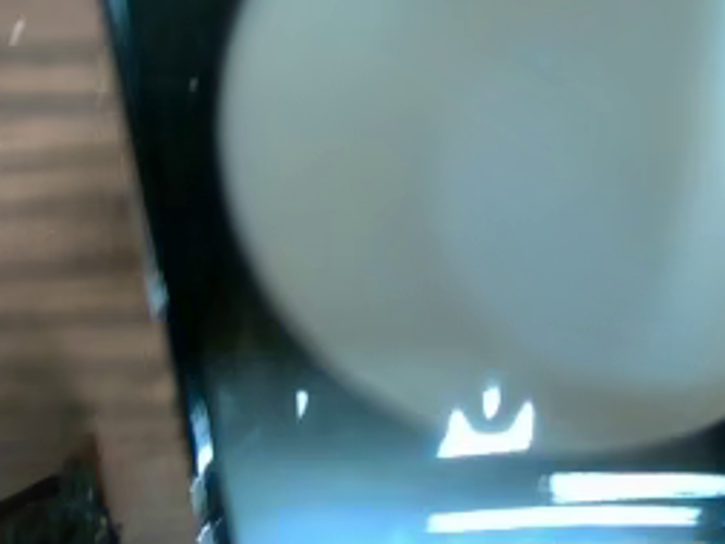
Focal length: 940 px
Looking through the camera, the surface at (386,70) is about 8.0 centimeters away.
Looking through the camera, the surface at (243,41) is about 8.1 centimeters away.
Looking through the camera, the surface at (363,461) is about 9.8 centimeters away.
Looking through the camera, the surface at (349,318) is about 9.1 centimeters away.
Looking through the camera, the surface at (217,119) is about 8.5 centimeters away.
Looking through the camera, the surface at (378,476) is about 9.8 centimeters away.
